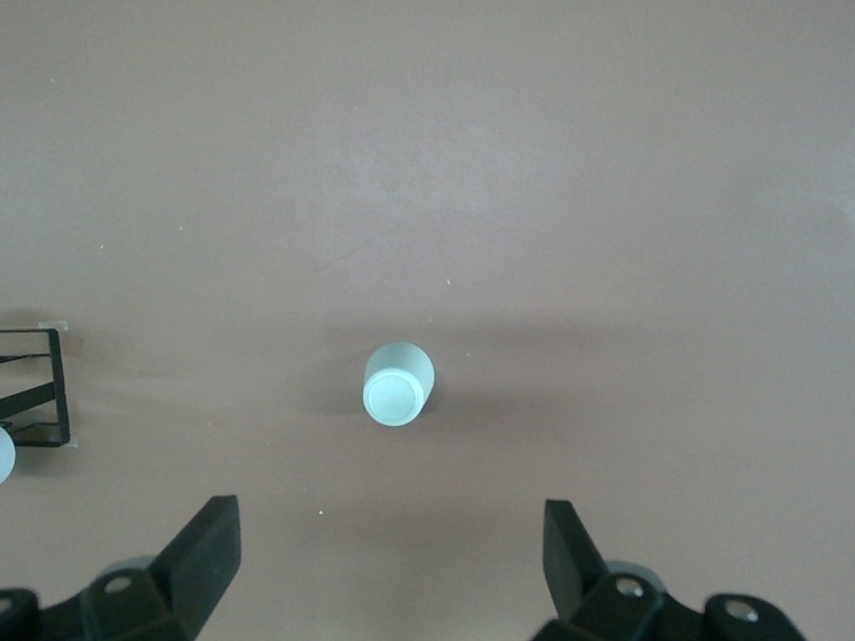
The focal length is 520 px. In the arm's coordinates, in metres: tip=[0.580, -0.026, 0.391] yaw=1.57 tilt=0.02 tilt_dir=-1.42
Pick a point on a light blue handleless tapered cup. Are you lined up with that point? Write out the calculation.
Light blue handleless tapered cup: at (398, 370)
Going straight down, the gripper lands at: (425, 334)
Offset right in the image: about -0.023 m
Offset up in the image: about -0.020 m
Image right, in the arm's axes = (cos(yaw), sin(yaw)) = (cos(1.57), sin(1.57)) = (0.001, 1.000)
Image up, in the arm's axes = (-sin(yaw), cos(yaw)) = (-1.000, 0.001)
Move = offset right * image right + offset up * image up = -0.023 * (0.001, 1.000) + (-0.020) * (-1.000, 0.001) = (0.020, -0.023) m
New position = tip + move = (0.580, -0.026) + (0.020, -0.023) = (0.600, -0.049) m
Distance to move = sqrt(0.020^2 + (-0.023)^2) = 0.030 m
Lined up (within 0.02 m)? 0.030 >= 0.02, so no
